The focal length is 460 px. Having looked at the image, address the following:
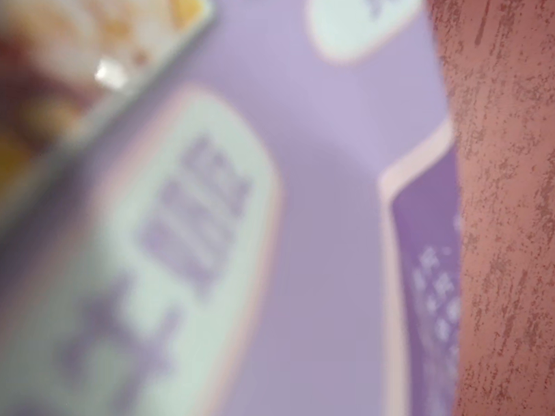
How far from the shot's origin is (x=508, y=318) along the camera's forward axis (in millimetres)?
635

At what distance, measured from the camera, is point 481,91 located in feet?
1.943

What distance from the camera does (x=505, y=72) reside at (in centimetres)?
59.4

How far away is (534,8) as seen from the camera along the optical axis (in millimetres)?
591

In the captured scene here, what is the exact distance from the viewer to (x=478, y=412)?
2.122 feet

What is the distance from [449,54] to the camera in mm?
582
